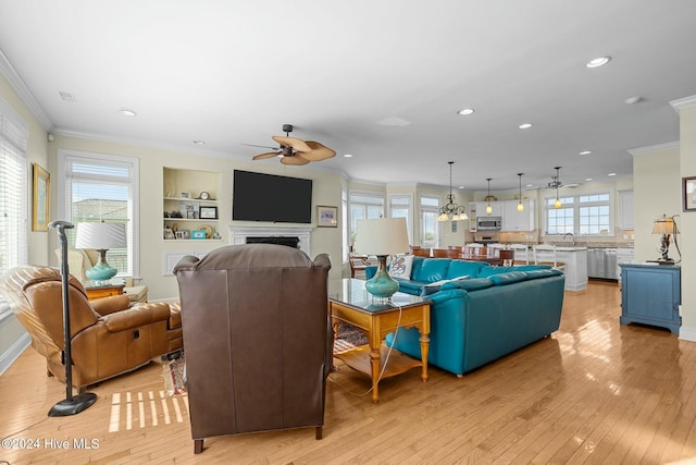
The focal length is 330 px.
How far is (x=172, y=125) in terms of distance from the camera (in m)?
4.46

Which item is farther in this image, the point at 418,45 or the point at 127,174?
the point at 127,174

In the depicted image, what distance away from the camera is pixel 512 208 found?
1034 centimetres

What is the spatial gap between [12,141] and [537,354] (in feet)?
18.2

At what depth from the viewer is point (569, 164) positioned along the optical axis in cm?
677

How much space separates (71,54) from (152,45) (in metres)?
0.79

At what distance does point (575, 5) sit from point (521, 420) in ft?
8.70

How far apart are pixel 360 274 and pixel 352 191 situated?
7.77ft

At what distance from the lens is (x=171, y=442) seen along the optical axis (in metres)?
1.93

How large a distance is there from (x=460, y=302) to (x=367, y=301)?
2.46 ft

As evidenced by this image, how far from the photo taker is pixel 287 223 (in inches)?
257

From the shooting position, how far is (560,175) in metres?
7.93

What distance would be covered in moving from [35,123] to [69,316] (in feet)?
10.1

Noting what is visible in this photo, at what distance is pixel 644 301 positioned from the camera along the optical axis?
4215 mm

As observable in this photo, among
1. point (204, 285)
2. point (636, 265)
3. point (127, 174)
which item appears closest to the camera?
point (204, 285)

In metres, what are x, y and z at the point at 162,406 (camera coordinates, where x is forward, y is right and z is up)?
(2.34, -1.30, -1.22)

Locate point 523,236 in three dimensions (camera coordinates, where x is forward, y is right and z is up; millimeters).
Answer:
(10383, 5467, -135)

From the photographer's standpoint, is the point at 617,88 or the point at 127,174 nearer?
the point at 617,88

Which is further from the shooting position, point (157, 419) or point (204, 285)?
point (157, 419)

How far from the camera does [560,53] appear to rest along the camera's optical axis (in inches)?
105

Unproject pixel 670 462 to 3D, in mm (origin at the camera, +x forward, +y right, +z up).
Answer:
(1754, 1695, -1206)

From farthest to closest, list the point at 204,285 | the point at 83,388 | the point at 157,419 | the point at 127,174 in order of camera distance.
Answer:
1. the point at 127,174
2. the point at 83,388
3. the point at 157,419
4. the point at 204,285

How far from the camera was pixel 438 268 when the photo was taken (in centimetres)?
543
